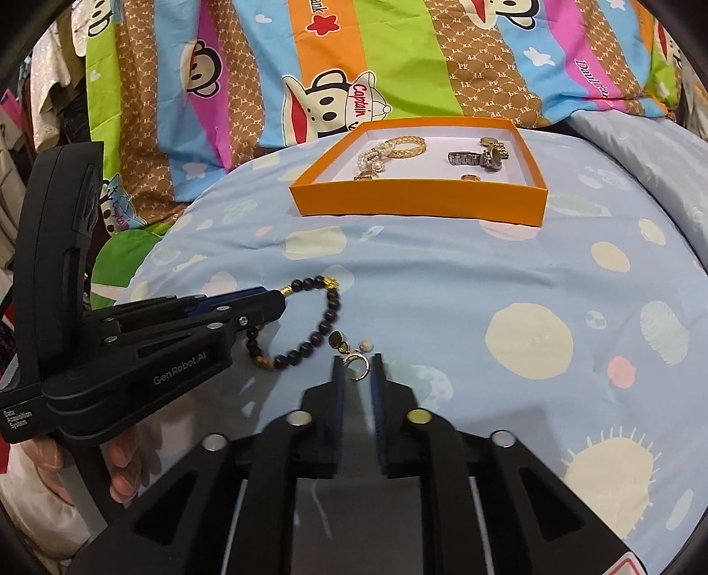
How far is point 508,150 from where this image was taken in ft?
0.817

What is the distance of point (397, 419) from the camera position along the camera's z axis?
8.1cm

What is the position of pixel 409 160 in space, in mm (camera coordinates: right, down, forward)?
(60, -152, 273)

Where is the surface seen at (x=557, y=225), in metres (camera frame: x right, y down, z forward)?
(0.149, -0.053, 0.158)

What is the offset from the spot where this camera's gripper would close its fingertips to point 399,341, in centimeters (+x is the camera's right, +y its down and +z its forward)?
(2.1, -1.5, 0.6)

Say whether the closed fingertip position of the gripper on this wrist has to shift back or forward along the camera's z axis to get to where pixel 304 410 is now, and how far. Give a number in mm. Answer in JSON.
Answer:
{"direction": "back", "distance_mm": 44}

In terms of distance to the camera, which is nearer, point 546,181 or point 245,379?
point 245,379

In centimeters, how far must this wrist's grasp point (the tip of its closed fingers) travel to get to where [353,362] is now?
0.7

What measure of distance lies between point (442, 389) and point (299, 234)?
164 mm

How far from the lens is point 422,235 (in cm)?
17.9

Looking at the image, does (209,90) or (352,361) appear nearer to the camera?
(352,361)

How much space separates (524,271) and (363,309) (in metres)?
0.100

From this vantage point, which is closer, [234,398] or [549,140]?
[234,398]

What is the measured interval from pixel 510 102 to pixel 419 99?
16.0 cm

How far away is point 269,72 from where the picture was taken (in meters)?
0.407

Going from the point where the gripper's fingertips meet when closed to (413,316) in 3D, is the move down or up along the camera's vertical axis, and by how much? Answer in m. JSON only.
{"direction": "up", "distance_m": 0.027}

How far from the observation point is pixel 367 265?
0.576 feet

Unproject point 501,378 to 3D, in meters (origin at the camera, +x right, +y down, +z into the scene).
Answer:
(0.066, 0.037, 0.108)

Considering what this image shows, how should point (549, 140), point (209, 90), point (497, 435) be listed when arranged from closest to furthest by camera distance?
point (497, 435), point (549, 140), point (209, 90)

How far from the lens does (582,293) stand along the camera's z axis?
119mm

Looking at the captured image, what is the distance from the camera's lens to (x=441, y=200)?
0.590ft

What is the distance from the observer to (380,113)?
16.25 inches

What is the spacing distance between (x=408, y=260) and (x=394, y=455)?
0.406 ft

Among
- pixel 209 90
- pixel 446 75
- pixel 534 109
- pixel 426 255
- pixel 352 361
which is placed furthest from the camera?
pixel 209 90

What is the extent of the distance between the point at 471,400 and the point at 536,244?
0.117m

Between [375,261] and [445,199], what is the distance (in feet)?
0.224

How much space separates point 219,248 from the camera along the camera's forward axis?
25.2cm
